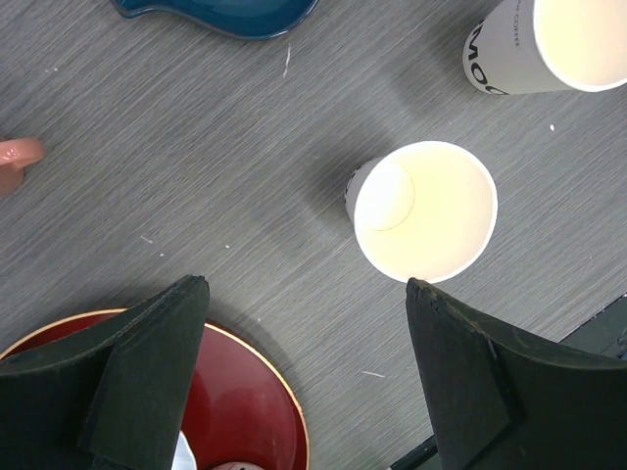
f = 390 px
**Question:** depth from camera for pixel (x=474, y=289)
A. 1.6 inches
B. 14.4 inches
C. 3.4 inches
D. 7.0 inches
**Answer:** B

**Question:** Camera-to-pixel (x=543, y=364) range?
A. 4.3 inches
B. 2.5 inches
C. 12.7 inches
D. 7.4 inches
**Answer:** B

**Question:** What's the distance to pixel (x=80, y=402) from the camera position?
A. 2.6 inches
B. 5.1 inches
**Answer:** A

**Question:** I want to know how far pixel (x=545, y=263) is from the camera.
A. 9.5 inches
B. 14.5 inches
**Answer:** B

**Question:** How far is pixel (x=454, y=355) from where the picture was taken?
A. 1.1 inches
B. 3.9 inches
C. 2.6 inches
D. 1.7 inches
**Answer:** B

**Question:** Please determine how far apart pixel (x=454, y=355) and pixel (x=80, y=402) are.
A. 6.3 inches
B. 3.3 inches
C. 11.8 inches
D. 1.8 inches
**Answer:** B

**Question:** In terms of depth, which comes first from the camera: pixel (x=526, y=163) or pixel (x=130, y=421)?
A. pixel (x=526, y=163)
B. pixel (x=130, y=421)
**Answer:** B

